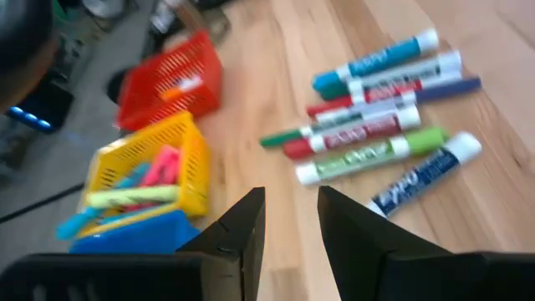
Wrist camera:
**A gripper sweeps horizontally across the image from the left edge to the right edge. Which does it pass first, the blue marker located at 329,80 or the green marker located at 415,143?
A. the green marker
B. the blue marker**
B. the blue marker

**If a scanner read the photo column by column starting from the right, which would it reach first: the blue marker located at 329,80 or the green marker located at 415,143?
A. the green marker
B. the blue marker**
A. the green marker

